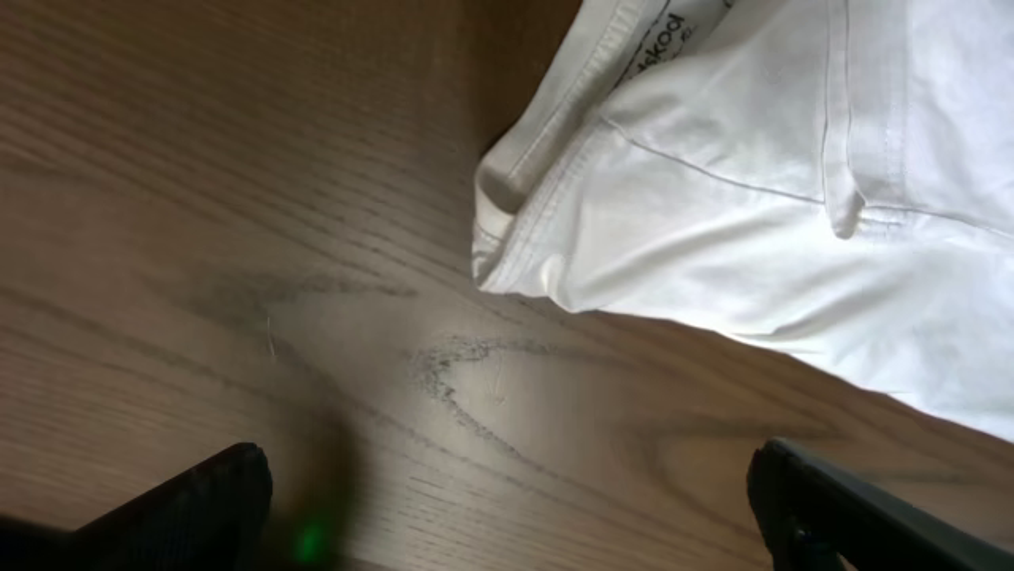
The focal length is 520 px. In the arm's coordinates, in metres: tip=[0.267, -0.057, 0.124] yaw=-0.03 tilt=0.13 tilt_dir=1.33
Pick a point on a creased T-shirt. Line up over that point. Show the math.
Creased T-shirt: at (745, 181)
Spot straight below the gripper: (501, 274)
Gap right in the picture ≈ 0.091 m
Gap up in the picture ≈ 0.039 m
Picture right, in the arm's axes = (cos(yaw), sin(yaw)) = (cos(-0.03), sin(-0.03)) = (1.000, -0.030)
Picture up, in the arm's axes = (-sin(yaw), cos(yaw)) = (0.030, 1.000)
Move = gap right × picture right + gap up × picture up = 0.091 × (1.000, -0.030) + 0.039 × (0.030, 1.000) = (0.092, 0.036) m
Target = tip + move = (0.267, -0.057) + (0.092, 0.036) = (0.359, -0.021) m
Distance to move = √(0.092² + 0.036²) = 0.099 m
Lined up to begin with (within 0.02 m)? 0.099 ≥ 0.02, so no
